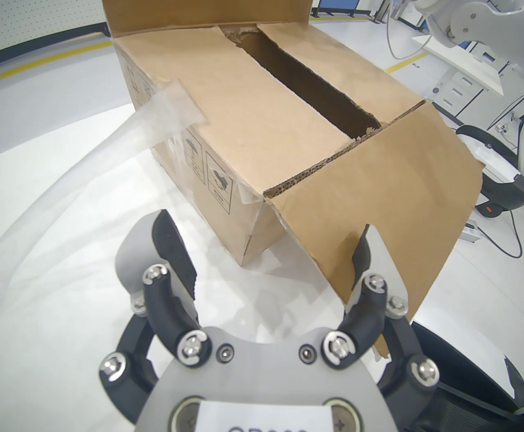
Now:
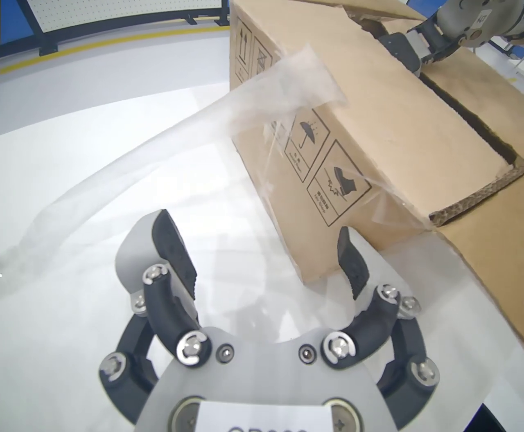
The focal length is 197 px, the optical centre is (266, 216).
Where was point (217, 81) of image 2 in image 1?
hidden
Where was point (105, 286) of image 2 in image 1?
[57, 311]
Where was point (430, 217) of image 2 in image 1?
[265, 192]
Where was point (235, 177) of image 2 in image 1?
[166, 189]
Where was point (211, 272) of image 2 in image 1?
hidden
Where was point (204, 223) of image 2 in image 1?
hidden
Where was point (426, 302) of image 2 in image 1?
hidden
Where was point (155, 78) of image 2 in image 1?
[77, 98]
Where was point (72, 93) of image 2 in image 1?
out of view
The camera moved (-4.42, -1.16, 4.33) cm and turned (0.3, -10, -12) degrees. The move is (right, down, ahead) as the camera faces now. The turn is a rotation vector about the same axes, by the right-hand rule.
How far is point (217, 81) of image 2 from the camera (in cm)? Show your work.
Same point in image 1: hidden, so can't triangulate
Depth by eye ≈ 132.3 cm
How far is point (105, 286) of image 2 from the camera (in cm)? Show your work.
Same point in image 1: (57, 311)
Lens distortion: too large to triangulate
Depth by eye ≈ 19.0 cm
